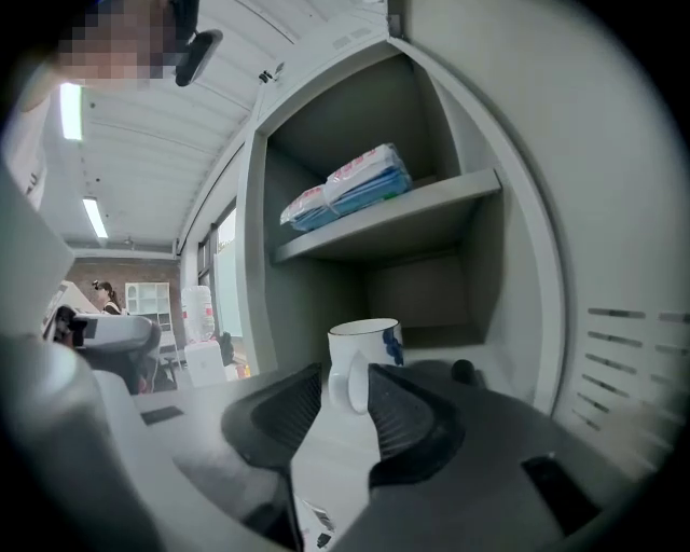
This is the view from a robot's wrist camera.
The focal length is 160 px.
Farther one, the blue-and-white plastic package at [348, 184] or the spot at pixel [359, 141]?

spot at pixel [359, 141]

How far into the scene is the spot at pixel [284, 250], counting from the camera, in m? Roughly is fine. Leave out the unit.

0.22

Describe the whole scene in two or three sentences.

A gripper with two black ridged fingers is positioned around a white mug with a blue design, in front of an open grey cabinet. Plastic-wrapped packages in blue and white rest on a shelf above the mug. To the left, a room with ceiling lights, a water dispenser and a person in the background can be seen.

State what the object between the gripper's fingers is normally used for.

It is normally used for drinking beverages.

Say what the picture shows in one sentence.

The picture shows a fisheye view of a black-fingered gripper at a white mug in front of an open cabinet with packages on its shelf.

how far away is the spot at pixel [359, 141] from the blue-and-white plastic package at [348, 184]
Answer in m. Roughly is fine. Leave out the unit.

0.25

